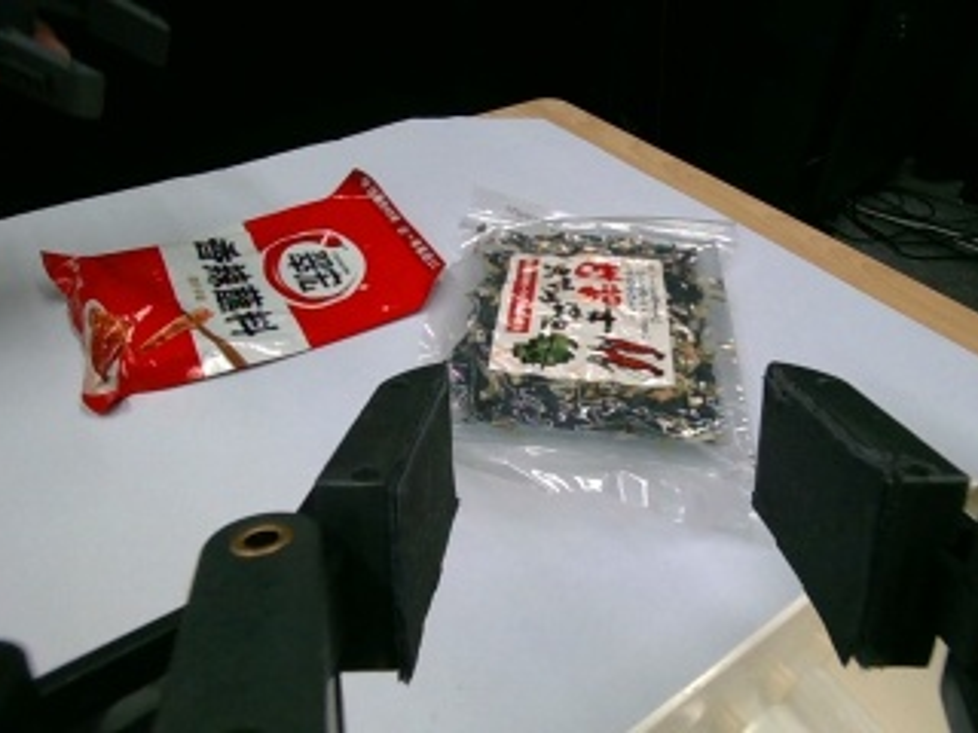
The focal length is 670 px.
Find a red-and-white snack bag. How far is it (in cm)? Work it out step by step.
Pixel: (206, 306)
Endpoints: (76, 331), (417, 233)
Apparent size = √((417 − 76)² + (331 − 233)²) = 355 px
Physical size ≈ 21.0 cm
Depth = focal length × physical size ÷ apparent size = 670 × 21.0 ÷ 355 = 39.6 cm
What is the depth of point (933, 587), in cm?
7.1
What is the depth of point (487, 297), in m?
0.399
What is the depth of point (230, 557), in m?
0.062
